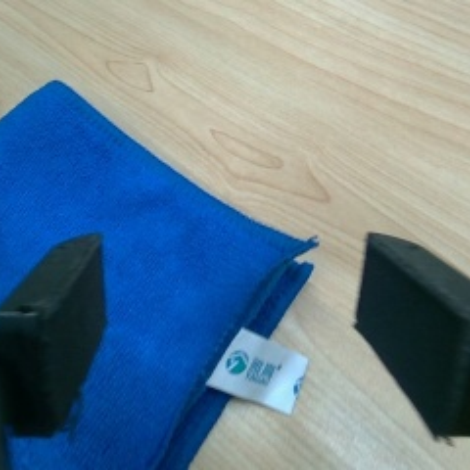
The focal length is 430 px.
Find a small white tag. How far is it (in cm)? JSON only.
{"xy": [259, 369], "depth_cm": 14.0}
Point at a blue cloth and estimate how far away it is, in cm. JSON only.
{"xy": [55, 181], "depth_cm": 17.9}
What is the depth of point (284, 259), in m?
0.155
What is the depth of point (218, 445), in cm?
14.0
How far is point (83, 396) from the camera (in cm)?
14.3
